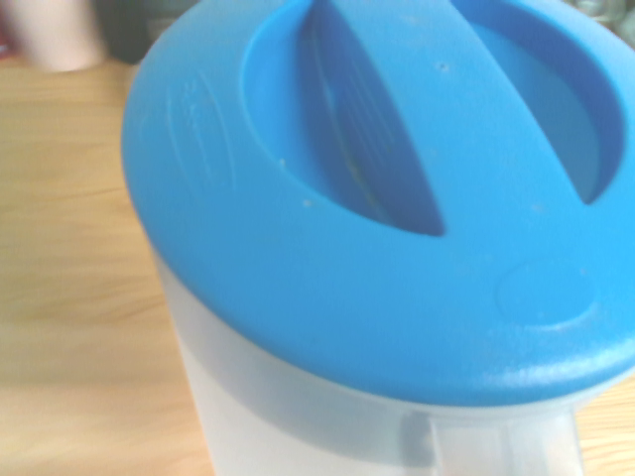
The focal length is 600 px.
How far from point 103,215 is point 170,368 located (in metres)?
0.155

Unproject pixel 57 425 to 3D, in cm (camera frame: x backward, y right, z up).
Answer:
(-42.9, -18.5, -13.7)

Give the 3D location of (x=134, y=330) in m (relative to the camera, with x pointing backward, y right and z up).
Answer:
(-0.476, -0.145, -0.077)

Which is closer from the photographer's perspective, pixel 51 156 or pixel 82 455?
pixel 82 455

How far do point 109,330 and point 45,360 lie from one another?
0.162ft

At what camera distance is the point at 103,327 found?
18.68 inches

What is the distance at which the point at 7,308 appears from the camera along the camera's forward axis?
0.473 meters

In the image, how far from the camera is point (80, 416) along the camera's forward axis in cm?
43.6

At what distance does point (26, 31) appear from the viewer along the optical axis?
0.592m

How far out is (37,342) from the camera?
0.461 m

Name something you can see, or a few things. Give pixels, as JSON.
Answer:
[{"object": "blue lid", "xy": [386, 197]}]

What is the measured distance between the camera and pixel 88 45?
0.616 metres

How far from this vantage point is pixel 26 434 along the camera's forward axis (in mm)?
423

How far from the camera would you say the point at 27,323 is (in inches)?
18.42

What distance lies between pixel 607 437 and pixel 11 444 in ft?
1.481

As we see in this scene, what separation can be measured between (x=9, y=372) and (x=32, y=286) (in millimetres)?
74
